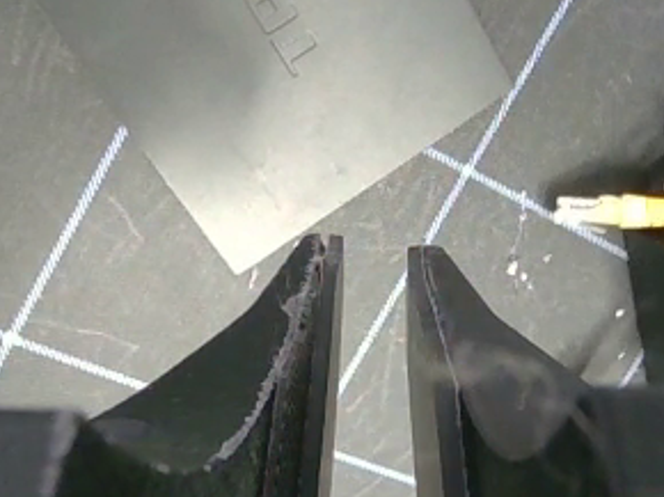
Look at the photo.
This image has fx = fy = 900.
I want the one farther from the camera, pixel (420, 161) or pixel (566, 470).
pixel (420, 161)
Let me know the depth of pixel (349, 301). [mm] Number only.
302
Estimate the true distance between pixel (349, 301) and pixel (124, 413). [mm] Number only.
221
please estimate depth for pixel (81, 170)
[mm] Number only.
266
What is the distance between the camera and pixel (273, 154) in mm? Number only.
251
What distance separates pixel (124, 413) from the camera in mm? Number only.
83
